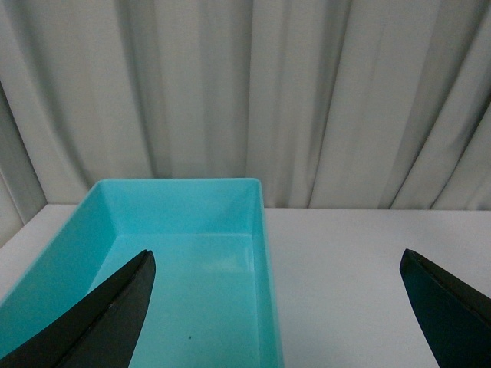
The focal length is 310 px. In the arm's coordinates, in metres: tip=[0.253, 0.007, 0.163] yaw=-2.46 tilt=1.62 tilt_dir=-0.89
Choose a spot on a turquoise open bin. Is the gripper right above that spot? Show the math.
Turquoise open bin: at (108, 231)
Going straight down, the gripper lands: below the picture
Offset right in the picture ≈ -0.214 m
Offset up in the picture ≈ 0.303 m
Picture right, in the arm's axes = (cos(yaw), sin(yaw)) = (cos(-2.46), sin(-2.46)) = (-0.777, -0.630)
Picture up, in the arm's axes = (-sin(yaw), cos(yaw)) = (0.630, -0.777)
Move = offset right * picture right + offset up * picture up = -0.214 * (-0.777, -0.630) + 0.303 * (0.630, -0.777) = (0.357, -0.101) m
Target = tip + move = (0.253, 0.007) + (0.357, -0.101) = (0.610, -0.094) m
Length of the move = sqrt(0.357^2 + (-0.101)^2) = 0.371 m
Lined up (within 0.02 m)? 0.371 >= 0.02, so no
